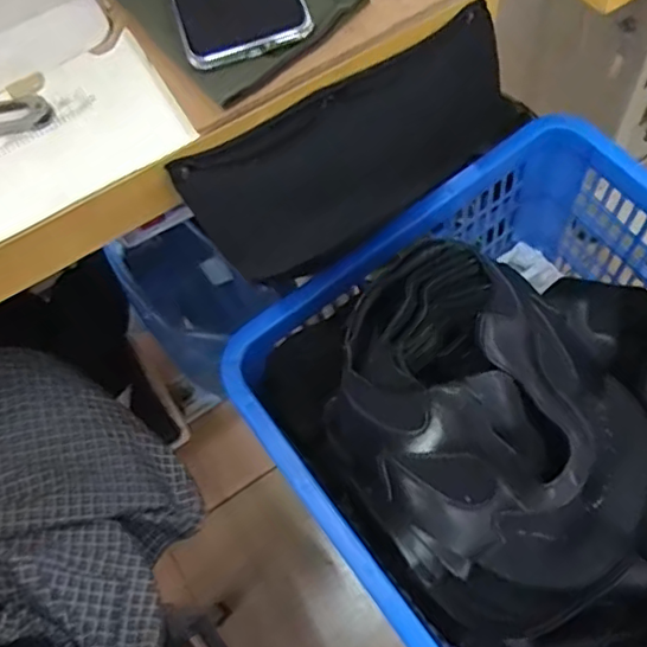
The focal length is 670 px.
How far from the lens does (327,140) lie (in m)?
0.446

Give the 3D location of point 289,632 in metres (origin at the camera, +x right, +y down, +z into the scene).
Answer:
(-0.047, 0.464, 1.054)

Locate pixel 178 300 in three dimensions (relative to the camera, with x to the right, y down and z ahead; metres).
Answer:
(-0.142, -0.024, 0.685)

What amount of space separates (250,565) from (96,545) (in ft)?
2.039

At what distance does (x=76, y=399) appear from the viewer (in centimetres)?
57.2

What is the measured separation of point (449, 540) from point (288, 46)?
0.346 metres

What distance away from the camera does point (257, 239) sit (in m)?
0.459

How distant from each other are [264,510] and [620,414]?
2.382 feet

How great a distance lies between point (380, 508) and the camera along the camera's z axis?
500mm

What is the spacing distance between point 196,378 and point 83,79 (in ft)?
1.080

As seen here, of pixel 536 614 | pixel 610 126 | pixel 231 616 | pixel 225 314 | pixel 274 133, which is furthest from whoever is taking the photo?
pixel 231 616

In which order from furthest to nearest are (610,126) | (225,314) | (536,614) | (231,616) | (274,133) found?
(231,616) > (610,126) > (225,314) > (536,614) > (274,133)

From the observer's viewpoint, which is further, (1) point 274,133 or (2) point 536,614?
(2) point 536,614

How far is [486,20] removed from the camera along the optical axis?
17.70 inches

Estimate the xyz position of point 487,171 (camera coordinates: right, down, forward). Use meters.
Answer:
(0.153, -0.142, 0.607)

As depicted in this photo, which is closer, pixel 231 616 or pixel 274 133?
pixel 274 133

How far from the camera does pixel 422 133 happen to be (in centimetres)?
47.6

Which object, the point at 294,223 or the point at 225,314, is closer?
the point at 294,223

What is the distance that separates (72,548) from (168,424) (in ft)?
1.967

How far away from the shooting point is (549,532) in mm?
463

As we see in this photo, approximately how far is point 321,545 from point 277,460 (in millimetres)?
616

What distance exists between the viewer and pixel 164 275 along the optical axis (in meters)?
0.650

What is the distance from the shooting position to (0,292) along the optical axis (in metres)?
0.440
